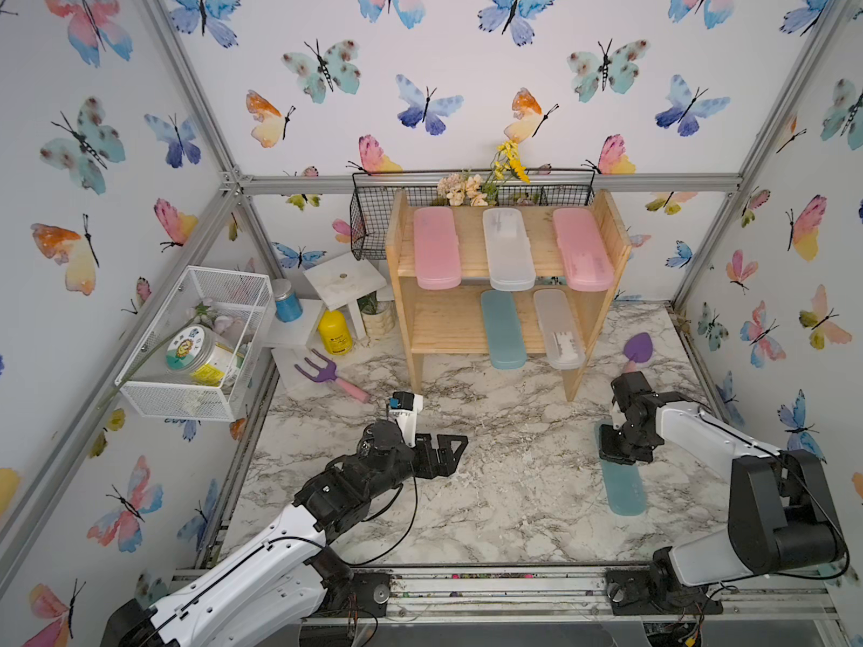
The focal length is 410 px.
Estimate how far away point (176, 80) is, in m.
0.776
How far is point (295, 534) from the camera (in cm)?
50.9
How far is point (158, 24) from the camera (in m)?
0.713
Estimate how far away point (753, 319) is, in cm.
95.1
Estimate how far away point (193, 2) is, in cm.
71.6
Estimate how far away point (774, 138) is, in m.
0.862
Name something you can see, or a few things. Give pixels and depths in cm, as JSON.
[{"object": "white step block", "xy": [287, 341], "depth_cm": 96.7}, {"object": "blue glitter jar", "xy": [288, 307], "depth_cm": 96.2}, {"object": "small potted plant", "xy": [378, 316], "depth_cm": 109.3}, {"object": "yellow bottle", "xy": [334, 335], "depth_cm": 103.5}, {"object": "white wire mesh box", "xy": [197, 359], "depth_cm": 63.4}, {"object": "black wire basket", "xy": [372, 190], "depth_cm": 94.3}]
